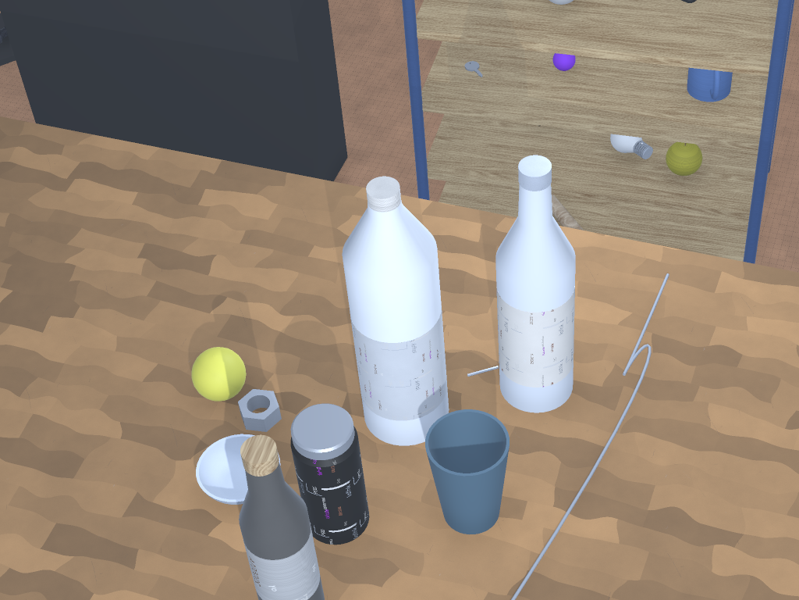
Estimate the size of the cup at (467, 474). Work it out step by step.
Real span ≈ 12.3 cm
Endpoints: (467, 409), (467, 533)
Span in the image = 533 − 409 = 124 px
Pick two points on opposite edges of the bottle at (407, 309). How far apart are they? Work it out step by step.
Real span ≈ 8.5 cm
Endpoints: (350, 314), (441, 307)
Span in the image = √((441 − 350)² + (314 − 307)²) = 91 px
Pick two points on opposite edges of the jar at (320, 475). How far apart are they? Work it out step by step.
Real span ≈ 6.1 cm
Endpoints: (297, 480), (362, 467)
Span in the image = √((362 − 297)² + (480 − 467)²) = 66 px
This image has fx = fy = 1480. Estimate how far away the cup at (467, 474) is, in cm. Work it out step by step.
Depth = focal length × real span / span in the image = 1480 × 12.3 / 124 = 146.8 cm
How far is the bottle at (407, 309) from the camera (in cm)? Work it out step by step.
Depth = focal length × real span / span in the image = 1480 × 8.5 / 91 = 138.2 cm
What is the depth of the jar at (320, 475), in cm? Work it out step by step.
Depth = focal length × real span / span in the image = 1480 × 6.1 / 66 = 136.8 cm
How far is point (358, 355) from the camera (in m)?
1.441
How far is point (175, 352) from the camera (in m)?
1.615
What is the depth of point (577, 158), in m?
2.688
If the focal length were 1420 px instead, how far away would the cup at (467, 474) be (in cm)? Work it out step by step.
Depth = focal length × real span / span in the image = 1420 × 12.3 / 124 = 140.9 cm
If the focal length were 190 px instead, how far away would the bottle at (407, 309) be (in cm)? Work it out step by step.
Depth = focal length × real span / span in the image = 190 × 8.5 / 91 = 17.7 cm
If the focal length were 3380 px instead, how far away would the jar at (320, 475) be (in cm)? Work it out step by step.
Depth = focal length × real span / span in the image = 3380 × 6.1 / 66 = 312.4 cm
